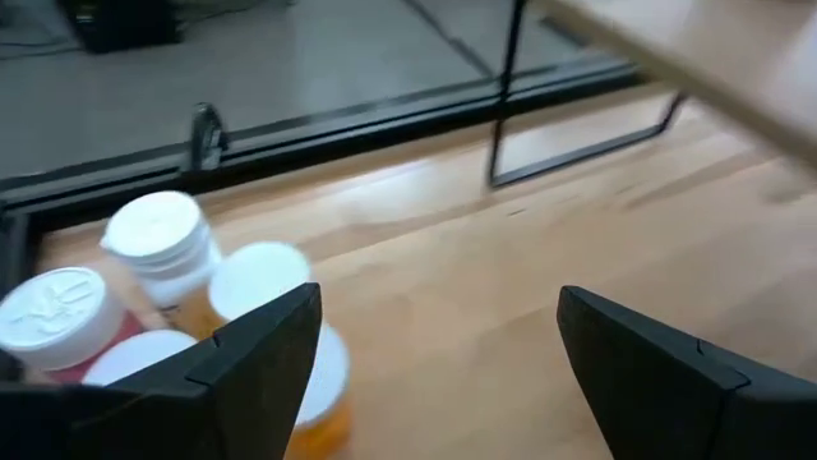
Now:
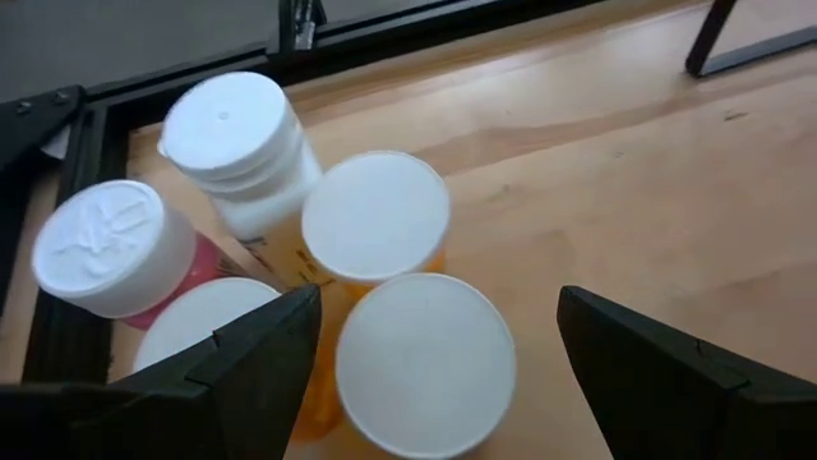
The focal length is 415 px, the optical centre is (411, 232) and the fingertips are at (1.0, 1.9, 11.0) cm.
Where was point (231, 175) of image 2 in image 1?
[158, 260]
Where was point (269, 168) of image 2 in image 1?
[186, 254]
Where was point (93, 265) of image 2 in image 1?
[47, 326]
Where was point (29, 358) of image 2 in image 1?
out of view
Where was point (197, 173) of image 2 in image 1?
[131, 259]
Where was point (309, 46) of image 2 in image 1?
[216, 166]
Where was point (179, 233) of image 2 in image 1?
[115, 301]
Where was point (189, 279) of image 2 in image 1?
[119, 336]
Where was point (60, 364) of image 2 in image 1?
out of view
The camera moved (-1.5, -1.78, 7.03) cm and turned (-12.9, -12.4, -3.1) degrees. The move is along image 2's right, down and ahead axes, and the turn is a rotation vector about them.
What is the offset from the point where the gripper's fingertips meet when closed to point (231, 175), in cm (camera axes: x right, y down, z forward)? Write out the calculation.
Same point in image 1: (158, 260)
Lens distortion: small, but the point shifts too little to triangulate reliably
Depth ~ 11.6 cm
Right of the camera = (x - centre x) * depth / focal length = (231 - 411) * 11.6 / 415 = -5.0 cm
Down from the camera = (y - centre y) * depth / focal length = (175 - 232) * 11.6 / 415 = -1.6 cm
From the fingertips = (right, down, depth) - fingertips = (-5.0, -1.6, 11.6) - (1.0, 1.9, 11.0) = (-6.0, -3.5, 0.6) cm
Between the fingers? no
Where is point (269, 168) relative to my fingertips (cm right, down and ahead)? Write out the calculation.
Same point in image 1: (186, 254)
Lens distortion: small, but the point shifts too little to triangulate reliably
Depth ~ 12.2 cm
Right of the camera = (x - centre x) * depth / focal length = (269 - 411) * 12.2 / 415 = -4.2 cm
Down from the camera = (y - centre y) * depth / focal length = (168 - 232) * 12.2 / 415 = -1.9 cm
From the fingertips = (right, down, depth) - fingertips = (-4.2, -1.9, 12.2) - (1.0, 1.9, 11.0) = (-5.2, -3.8, 1.2) cm
Between the fingers? no
